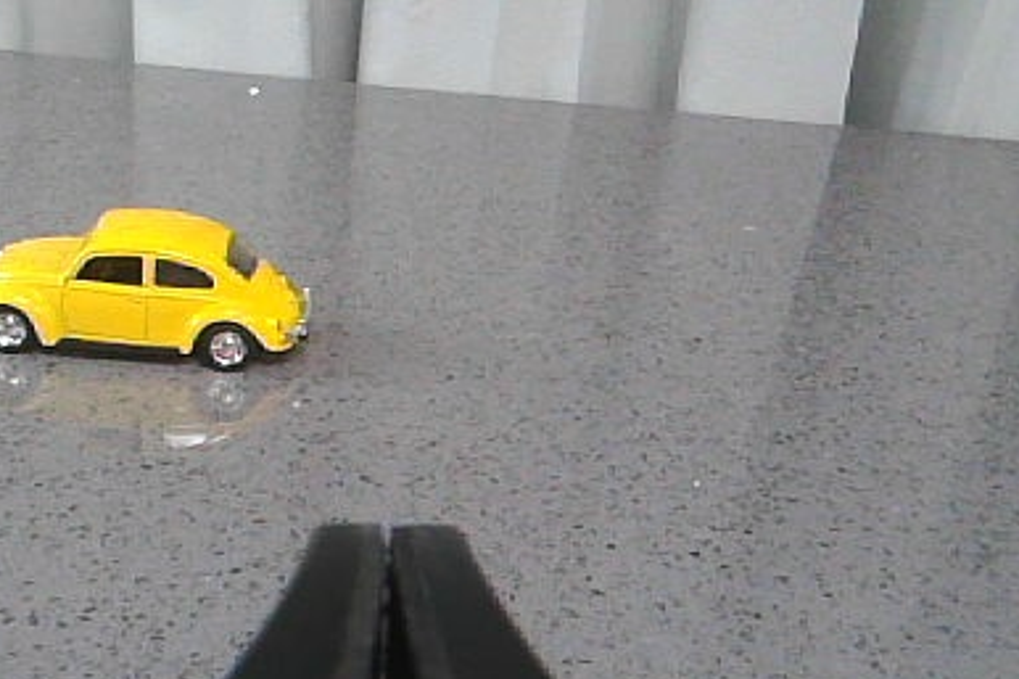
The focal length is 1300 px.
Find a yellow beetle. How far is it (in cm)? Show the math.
Pixel: (162, 276)
Edges: (128, 345), (139, 210)
Size in the image = √((139 - 128)² + (345 - 210)²) = 135 px
Real size ≈ 4.4 cm
Depth = focal length × real size / size in the image = 1300 × 4.4 / 135 = 42.4 cm
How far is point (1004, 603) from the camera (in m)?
0.332
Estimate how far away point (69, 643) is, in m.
0.288
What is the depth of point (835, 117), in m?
0.745
